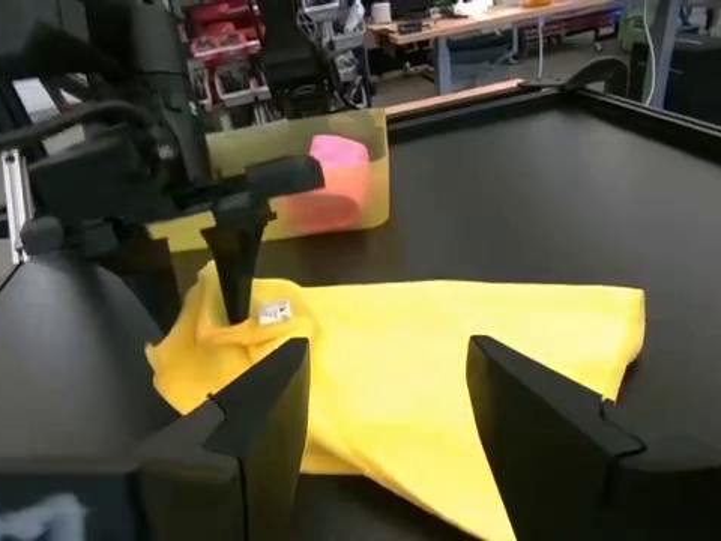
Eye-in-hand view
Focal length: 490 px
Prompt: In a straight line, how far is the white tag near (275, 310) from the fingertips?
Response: Approximately 21.3 cm

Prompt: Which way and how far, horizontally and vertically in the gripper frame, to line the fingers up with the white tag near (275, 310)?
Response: 5.2 cm left, then 7.7 cm down

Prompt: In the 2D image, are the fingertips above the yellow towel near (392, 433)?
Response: Yes

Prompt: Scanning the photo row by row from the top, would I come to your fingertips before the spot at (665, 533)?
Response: Yes

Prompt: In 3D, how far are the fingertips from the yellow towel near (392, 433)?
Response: Approximately 15.8 cm

